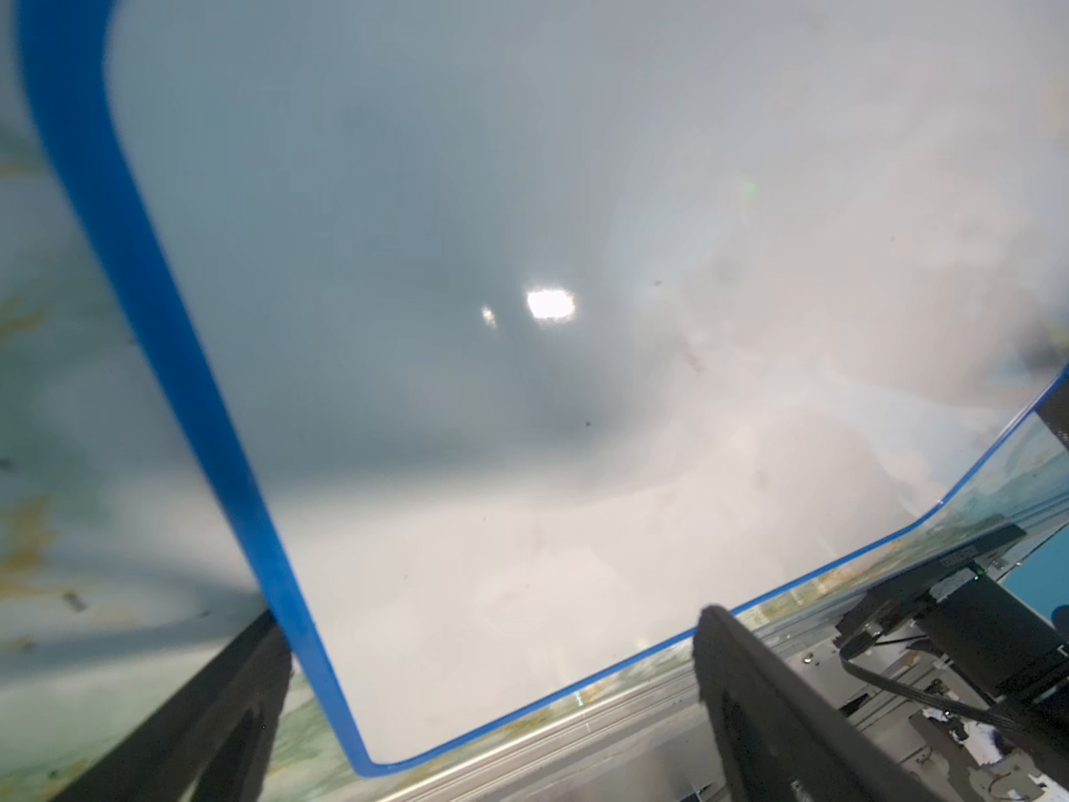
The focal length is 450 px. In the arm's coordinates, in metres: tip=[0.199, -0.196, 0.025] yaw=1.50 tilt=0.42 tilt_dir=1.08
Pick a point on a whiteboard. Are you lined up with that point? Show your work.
Whiteboard: at (606, 296)
Spot straight below the gripper: (456, 568)
Error right in the picture ~ 0.030 m
Error up in the picture ~ 0.061 m
Picture right, in the arm's axes = (cos(yaw), sin(yaw)) = (cos(1.50), sin(1.50)) = (0.071, 0.997)
Picture up, in the arm's axes = (-sin(yaw), cos(yaw)) = (-0.997, 0.071)
Move = error right * picture right + error up * picture up = 0.030 * (0.071, 0.997) + 0.061 * (-0.997, 0.071) = (-0.059, 0.034) m
New position = tip + move = (0.199, -0.196) + (-0.059, 0.034) = (0.140, -0.162) m
Distance to move = sqrt((-0.059)**2 + 0.034**2) = 0.068 m
Lined up (within 0.02 m)? 0.068 >= 0.02, so no
